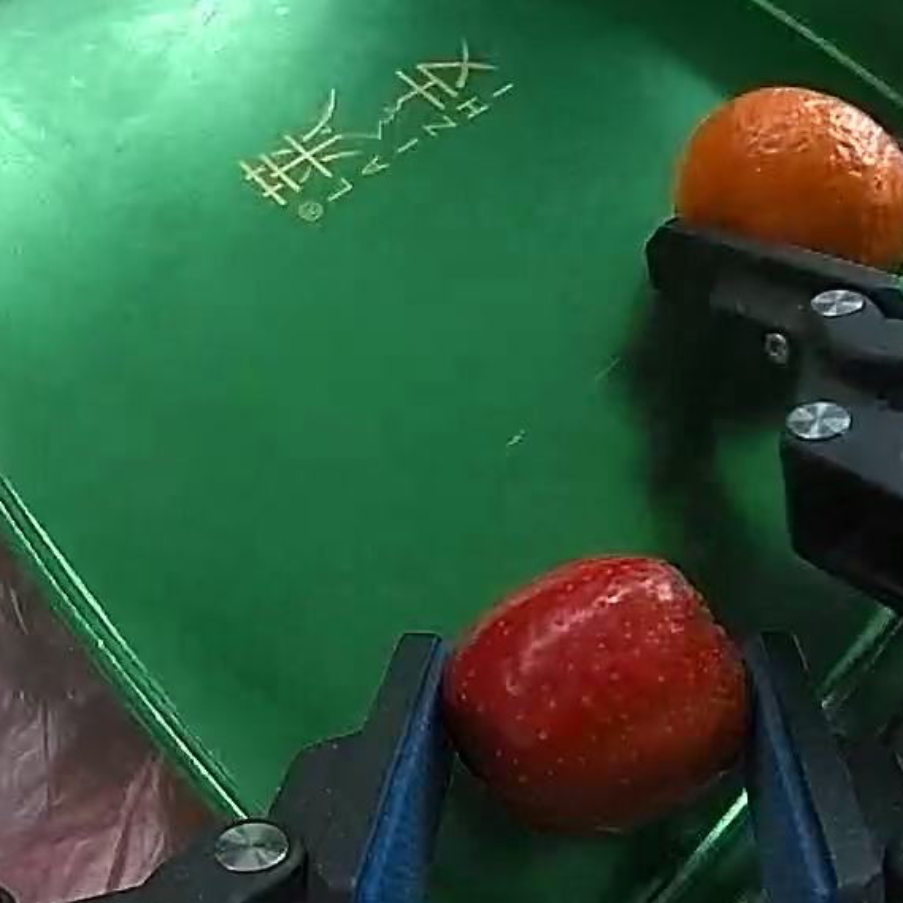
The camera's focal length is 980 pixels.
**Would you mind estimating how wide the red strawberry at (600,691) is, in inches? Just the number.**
1.3

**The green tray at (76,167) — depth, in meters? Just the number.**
0.178

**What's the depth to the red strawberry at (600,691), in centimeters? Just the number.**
10.4

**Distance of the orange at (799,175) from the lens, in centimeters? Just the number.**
15.5

